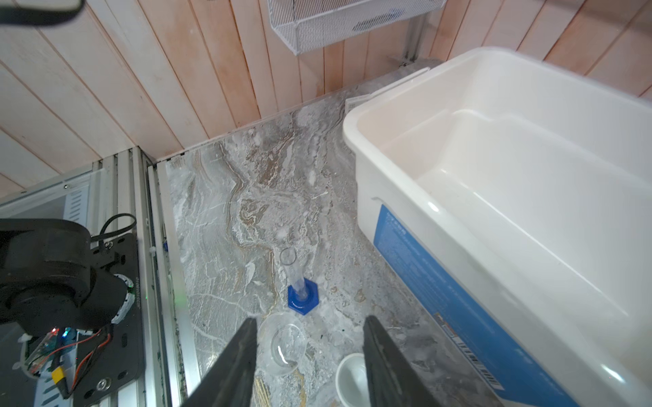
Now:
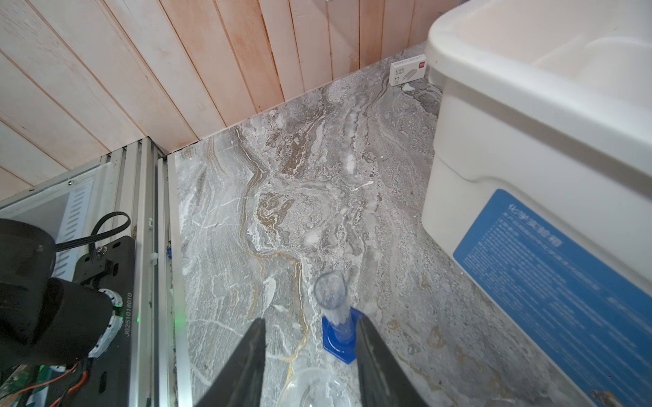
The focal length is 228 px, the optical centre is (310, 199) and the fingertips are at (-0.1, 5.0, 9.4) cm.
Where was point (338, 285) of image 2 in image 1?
[299, 265]
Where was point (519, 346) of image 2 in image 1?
[407, 297]
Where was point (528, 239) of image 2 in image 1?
[396, 231]
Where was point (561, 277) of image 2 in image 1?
[409, 250]
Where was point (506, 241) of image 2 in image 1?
[390, 233]
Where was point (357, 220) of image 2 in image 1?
[314, 221]
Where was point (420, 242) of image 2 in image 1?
[356, 236]
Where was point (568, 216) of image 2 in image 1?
[403, 219]
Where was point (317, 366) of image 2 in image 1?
[283, 318]
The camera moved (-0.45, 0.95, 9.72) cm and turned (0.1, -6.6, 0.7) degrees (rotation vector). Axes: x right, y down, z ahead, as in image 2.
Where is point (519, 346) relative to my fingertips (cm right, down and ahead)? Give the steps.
Same point in image 1: (407, 297)
Lens distortion: small
Corrected for the turn = (407, 297) rotated by (-0.1, 6.6, -0.7) degrees = (441, 302)
Shift in x = 441 - 519 = -78 px
Pixels from centre = 441 - 310 = 131 px
Depth = (focal length * move right - pixels from centre * move ahead) / shift = (228 * (-0.45) - 131 * 9.72) / (-78) = (-102.6 - 1273.32) / (-78) = -1375.92 / (-78) = 17.6 cm
Right of the camera: about 16.3 cm
Down from the camera: about 10.7 cm
Offset = (right, down, depth) - fingertips = (16.3, 10.7, 17.6) - (-0.1, 5.0, 9.4) = (16.4, 5.7, 8.2) cm
If I closed now, would that point be between the fingertips? no
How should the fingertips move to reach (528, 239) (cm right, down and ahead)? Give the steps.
Same point in image 1: (396, 231)
Lens distortion: small
Corrected for the turn = (396, 231) rotated by (-0.1, 6.6, -0.7) degrees = (428, 232)
Shift in x = 428 - 528 = -100 px
Pixels from centre = 428 - 310 = 118 px
Depth = (focal length * move right - pixels from centre * move ahead) / shift = (228 * (-0.45) - 118 * 9.72) / (-100) = (-102.6 - 1146.96) / (-100) = -1249.56 / (-100) = 12.5 cm
Right of the camera: about 12.1 cm
Down from the camera: about 2.1 cm
Offset = (right, down, depth) - fingertips = (12.1, 2.1, 12.5) - (-0.1, 5.0, 9.4) = (12.2, -2.9, 3.1) cm
If I closed now, would that point be between the fingertips? no
